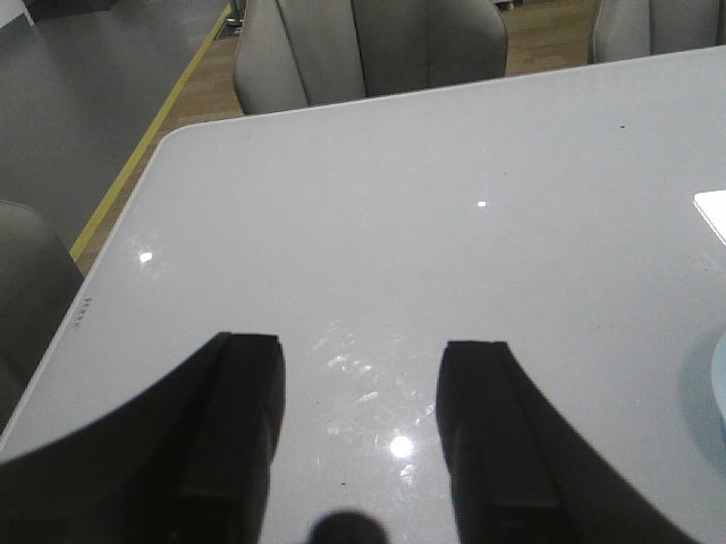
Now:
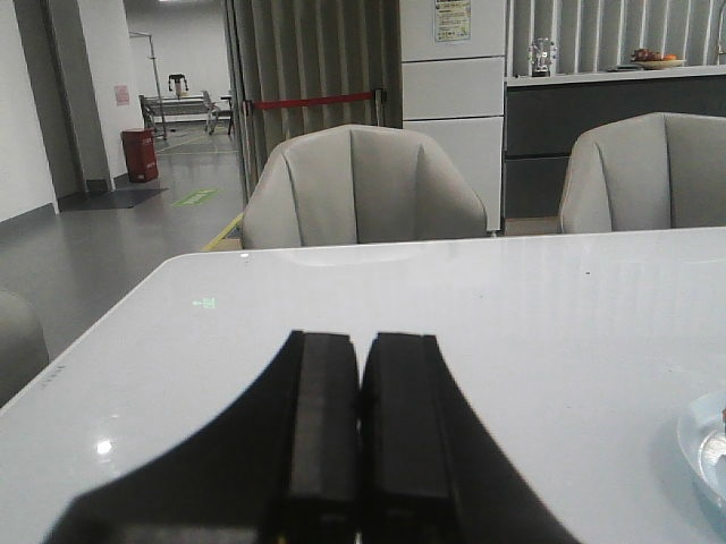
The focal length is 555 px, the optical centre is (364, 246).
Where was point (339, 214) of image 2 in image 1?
[340, 45]
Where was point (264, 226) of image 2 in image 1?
[260, 74]
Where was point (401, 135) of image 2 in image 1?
out of view
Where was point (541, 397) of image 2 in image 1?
[569, 314]
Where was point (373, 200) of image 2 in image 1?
[377, 23]
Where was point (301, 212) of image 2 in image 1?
[297, 49]
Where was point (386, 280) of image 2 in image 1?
[400, 154]
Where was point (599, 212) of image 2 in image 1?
[638, 20]
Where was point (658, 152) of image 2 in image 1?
out of view
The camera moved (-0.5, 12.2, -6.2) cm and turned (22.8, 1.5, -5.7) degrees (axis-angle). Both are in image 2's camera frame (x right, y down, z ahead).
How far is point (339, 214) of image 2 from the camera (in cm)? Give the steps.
Match in image 1: (340, 45)
Lens distortion: small
With the camera's turn undone = (340, 45) rotated by (-22.8, -1.5, 5.7) degrees = (335, 272)
Disparity in y = 272 - 214 = 58 px
Pixels from centre = 272 - 246 = 26 px
Depth = (focal length × move down - pixels from centre × move ahead) / disparity = (555 × 12.2 - 26 × (-6.2)) / 58 = (6771 - (-161.2)) / 58 = 6932.2 / 58 = 119.5 cm
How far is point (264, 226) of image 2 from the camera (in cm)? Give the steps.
Match in image 1: (260, 74)
Lens distortion: small
With the camera's turn undone = (260, 74) rotated by (-22.8, -1.5, 5.7) degrees = (256, 290)
Disparity in y = 290 - 226 = 64 px
Pixels from centre = 290 - 246 = 44 px
Depth = (focal length × move down - pixels from centre × move ahead) / disparity = (555 × 12.2 - 44 × (-6.2)) / 64 = (6771 - (-272.8)) / 64 = 7043.8 / 64 = 110.1 cm
